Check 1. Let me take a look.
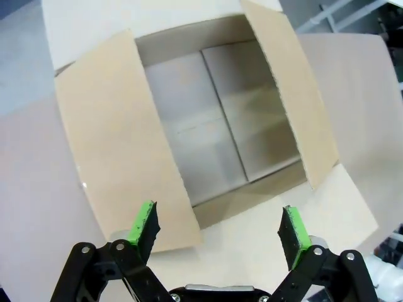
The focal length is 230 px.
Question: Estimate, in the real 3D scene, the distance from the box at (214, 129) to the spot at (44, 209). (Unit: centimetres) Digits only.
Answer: 33.7

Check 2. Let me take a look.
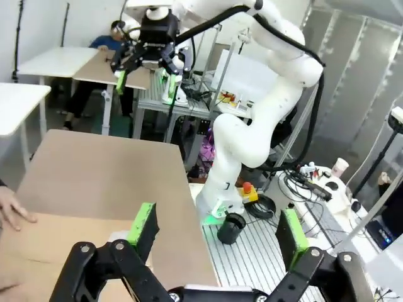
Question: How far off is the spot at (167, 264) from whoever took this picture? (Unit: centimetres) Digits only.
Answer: 51.4

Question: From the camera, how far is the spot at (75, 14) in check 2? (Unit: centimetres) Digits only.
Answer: 191.3

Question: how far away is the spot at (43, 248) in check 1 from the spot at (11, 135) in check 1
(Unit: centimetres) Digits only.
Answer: 22.1

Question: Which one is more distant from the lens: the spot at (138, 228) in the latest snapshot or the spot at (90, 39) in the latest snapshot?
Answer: spot at (90, 39) in the latest snapshot

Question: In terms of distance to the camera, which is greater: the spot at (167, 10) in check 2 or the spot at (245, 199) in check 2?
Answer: spot at (245, 199) in check 2

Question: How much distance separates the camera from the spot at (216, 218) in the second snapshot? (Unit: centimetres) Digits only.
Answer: 75.6

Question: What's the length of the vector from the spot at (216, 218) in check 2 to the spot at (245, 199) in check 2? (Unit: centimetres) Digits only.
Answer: 16.4

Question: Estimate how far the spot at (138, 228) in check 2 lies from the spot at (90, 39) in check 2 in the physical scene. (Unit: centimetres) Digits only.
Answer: 280.8

